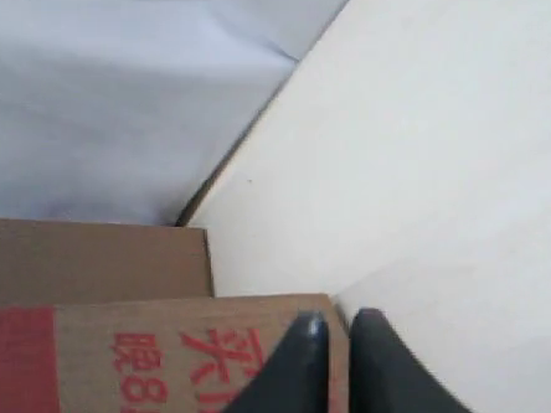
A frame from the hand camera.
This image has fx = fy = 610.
* **the spot at pixel (273, 29) depth estimate:** 34.3 cm
* **real distance the spot at pixel (35, 335) to the spot at pixel (447, 232):** 16.3 cm
* **the spot at pixel (341, 134) depth estimate:** 32.8 cm
* **depth at the spot at pixel (447, 232):** 25.2 cm
* **the spot at pixel (371, 127)-the spot at pixel (490, 227) closer to camera:** The spot at pixel (490, 227)
* **the spot at pixel (273, 29) ↔ the spot at pixel (371, 127) distance:** 8.5 cm
* **the spot at pixel (35, 335) depth:** 22.2 cm
* **Euclidean distance the spot at pixel (535, 315) to the spot at pixel (490, 227):** 3.8 cm
